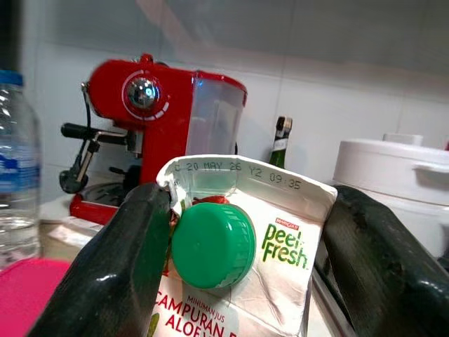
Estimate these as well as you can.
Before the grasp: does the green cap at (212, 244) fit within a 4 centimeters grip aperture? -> Yep.
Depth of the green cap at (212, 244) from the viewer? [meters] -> Around 0.082 meters.
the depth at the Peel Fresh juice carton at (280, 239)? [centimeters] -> Around 9.2 centimeters.
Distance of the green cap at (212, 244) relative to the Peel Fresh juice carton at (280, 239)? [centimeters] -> Around 2.4 centimeters.
